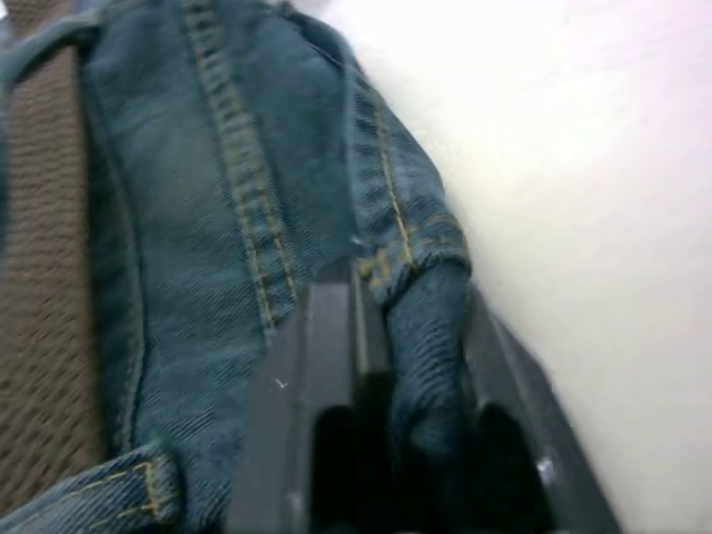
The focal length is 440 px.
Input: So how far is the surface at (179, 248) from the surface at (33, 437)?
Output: around 5 centimeters
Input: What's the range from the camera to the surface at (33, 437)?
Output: around 9 centimeters
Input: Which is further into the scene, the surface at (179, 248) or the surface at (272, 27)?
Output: the surface at (272, 27)
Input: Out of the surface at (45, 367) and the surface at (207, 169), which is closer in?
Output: the surface at (45, 367)
